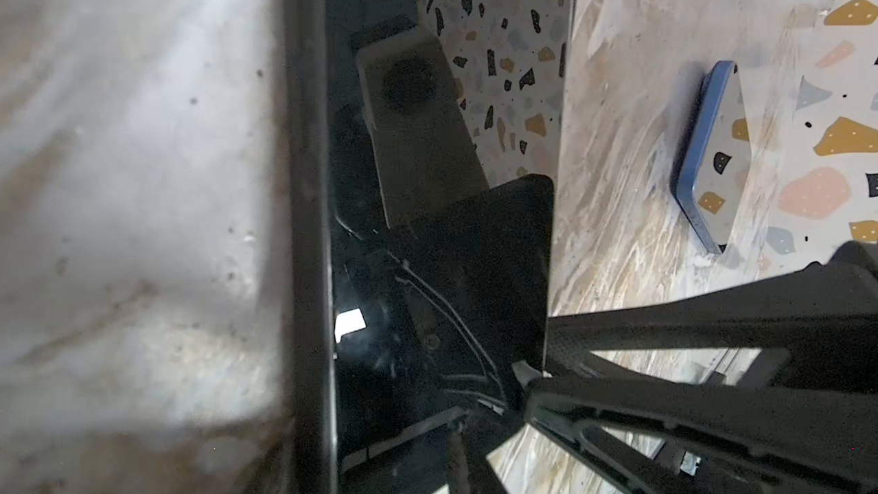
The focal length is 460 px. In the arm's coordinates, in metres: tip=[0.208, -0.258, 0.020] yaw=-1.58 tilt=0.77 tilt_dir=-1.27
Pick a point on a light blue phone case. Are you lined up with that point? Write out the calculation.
Light blue phone case: at (716, 150)
Going straight down, the gripper lands at: (356, 462)
Error right in the picture ≈ 0.249 m
Error up in the picture ≈ 0.036 m
Picture right, in the arm's axes = (cos(yaw), sin(yaw)) = (cos(-1.58), sin(-1.58)) = (-0.009, -1.000)
Picture up, in the arm's axes = (-sin(yaw), cos(yaw)) = (1.000, -0.009)
Move = error right × picture right + error up × picture up = 0.249 × (-0.009, -1.000) + 0.036 × (1.000, -0.009) = (0.034, -0.249) m
Target = tip + move = (0.208, -0.258) + (0.034, -0.249) = (0.242, -0.507) m
Distance to move = √(0.034² + (-0.249)²) = 0.251 m
Lined up (within 0.02 m)? 0.251 ≥ 0.02, so no
